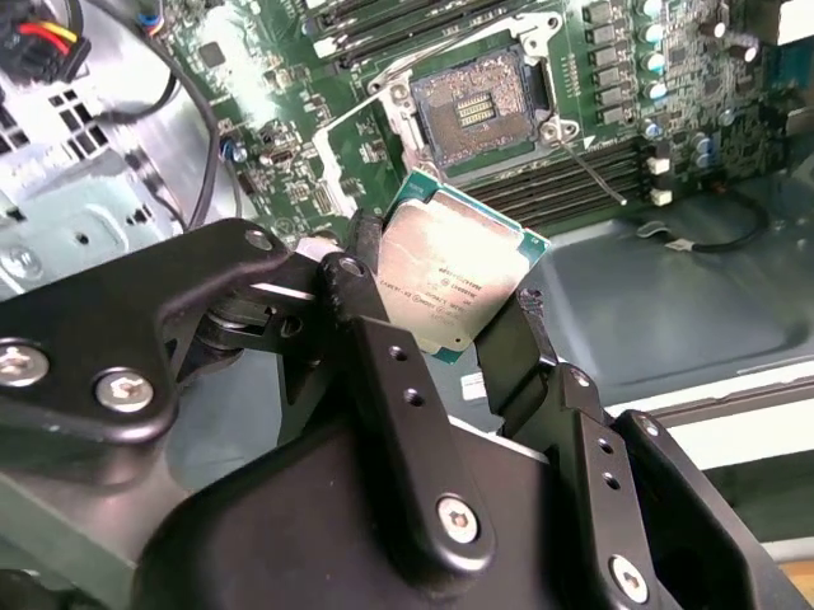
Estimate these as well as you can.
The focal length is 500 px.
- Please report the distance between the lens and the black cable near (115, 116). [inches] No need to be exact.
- 11 in
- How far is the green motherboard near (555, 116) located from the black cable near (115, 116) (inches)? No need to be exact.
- 10 in
